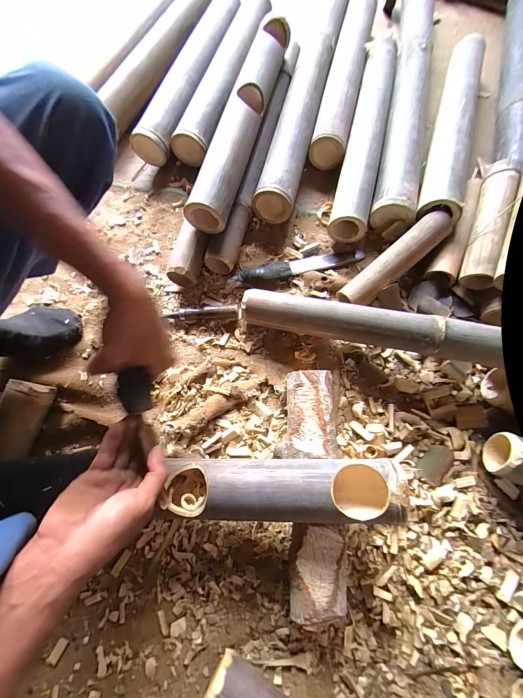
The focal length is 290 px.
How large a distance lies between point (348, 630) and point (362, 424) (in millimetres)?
277

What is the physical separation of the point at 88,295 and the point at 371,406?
1.873ft

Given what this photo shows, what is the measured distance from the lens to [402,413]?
1.533 feet

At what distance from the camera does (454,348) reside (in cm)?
41.7

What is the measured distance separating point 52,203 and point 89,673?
58.8cm

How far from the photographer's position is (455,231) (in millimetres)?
525

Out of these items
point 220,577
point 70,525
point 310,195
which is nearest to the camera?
point 70,525

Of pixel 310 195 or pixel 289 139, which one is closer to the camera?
pixel 289 139

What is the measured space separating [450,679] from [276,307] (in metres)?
0.558

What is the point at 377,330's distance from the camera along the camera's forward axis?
44.0 centimetres

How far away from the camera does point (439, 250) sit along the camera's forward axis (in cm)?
53.4

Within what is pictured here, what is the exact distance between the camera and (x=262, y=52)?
0.575 meters

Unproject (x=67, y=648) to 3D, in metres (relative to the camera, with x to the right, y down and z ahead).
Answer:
(-0.273, 0.420, 0.400)

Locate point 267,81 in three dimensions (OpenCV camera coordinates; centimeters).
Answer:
(1.3, -54.5, 58.1)

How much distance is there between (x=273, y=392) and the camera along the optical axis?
1.644 feet

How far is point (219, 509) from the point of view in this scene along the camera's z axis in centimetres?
35.8

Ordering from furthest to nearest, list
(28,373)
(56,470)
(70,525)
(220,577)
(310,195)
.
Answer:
(310,195) > (28,373) > (220,577) > (56,470) > (70,525)

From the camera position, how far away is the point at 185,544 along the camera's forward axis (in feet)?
1.421

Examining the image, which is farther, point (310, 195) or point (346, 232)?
point (310, 195)

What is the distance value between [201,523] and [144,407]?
24.1 centimetres

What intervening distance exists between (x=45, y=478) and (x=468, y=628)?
1.937 feet

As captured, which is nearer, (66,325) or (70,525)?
(70,525)

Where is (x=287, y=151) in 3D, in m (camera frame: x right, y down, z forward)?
(0.050, -0.383, 0.553)
